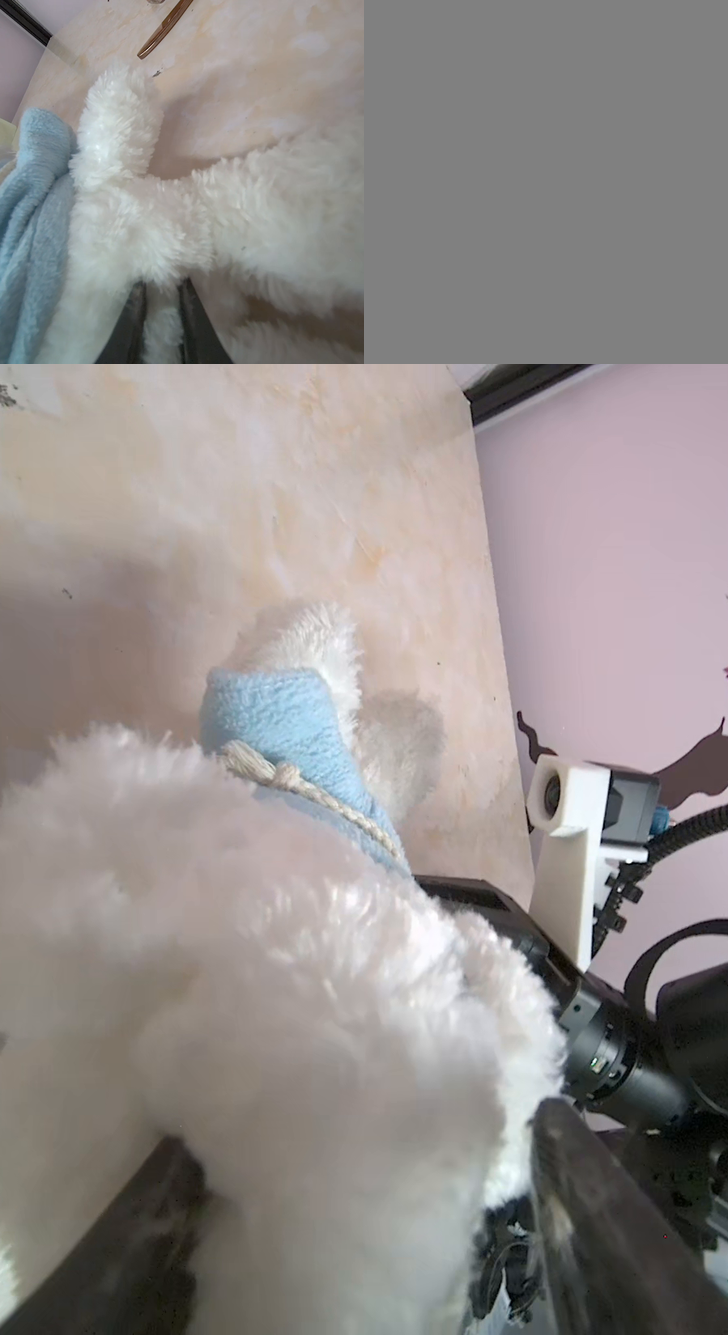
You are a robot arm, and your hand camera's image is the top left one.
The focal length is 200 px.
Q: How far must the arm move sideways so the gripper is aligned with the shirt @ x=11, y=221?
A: Laterally, the shirt @ x=11, y=221 lies away from the gripper tips by 7.5 centimeters left.
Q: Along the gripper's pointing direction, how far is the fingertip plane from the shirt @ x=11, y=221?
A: Along the tool axis, the shirt @ x=11, y=221 sits beyond the tool tip by 2.1 centimeters.
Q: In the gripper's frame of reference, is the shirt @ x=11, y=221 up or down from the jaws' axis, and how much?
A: To bring the jaws onto the shirt @ x=11, y=221 vertically in the wrist view, the gripper should travel 2.1 centimeters up.
